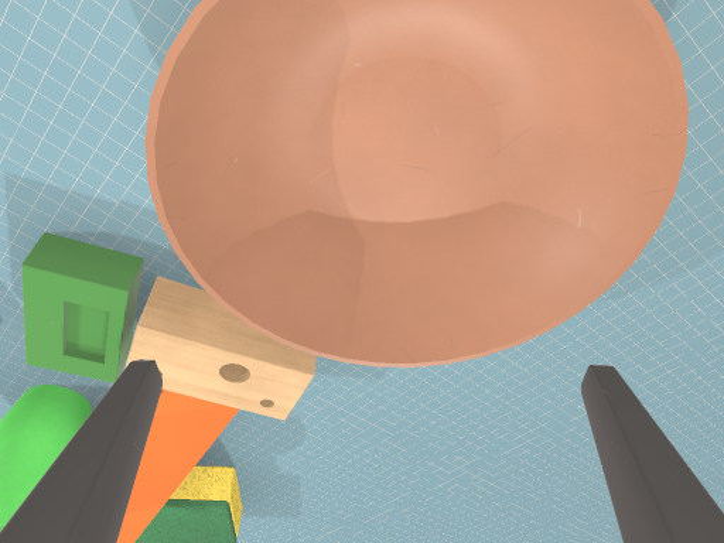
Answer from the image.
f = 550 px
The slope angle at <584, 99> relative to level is 36 degrees.
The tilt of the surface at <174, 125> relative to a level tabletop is 60 degrees.
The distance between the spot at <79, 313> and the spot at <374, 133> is 6.6 inches.
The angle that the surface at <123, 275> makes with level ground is 90 degrees.
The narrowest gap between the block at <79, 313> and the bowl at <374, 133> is 2.0 inches.
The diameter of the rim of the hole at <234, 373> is 0.6 inches.
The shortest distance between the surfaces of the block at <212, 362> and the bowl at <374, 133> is 1.0 inches.
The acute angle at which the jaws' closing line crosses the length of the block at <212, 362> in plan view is 25 degrees.
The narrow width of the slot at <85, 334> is 0.8 inches.
